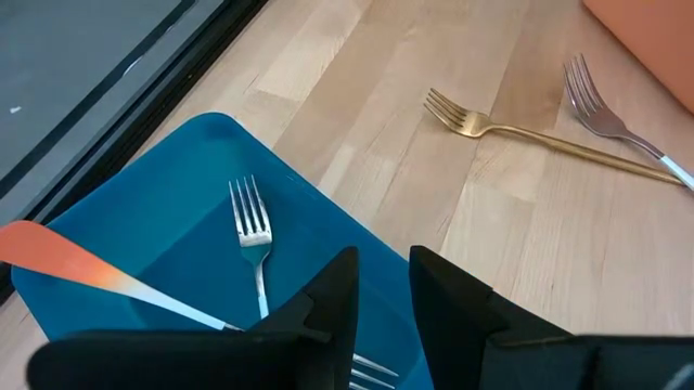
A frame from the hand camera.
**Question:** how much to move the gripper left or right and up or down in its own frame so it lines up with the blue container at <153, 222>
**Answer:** 133 mm to the left, then 33 mm down

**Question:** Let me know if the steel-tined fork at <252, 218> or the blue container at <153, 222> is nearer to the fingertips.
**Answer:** the steel-tined fork

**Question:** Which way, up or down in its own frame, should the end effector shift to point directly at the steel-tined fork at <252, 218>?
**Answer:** down

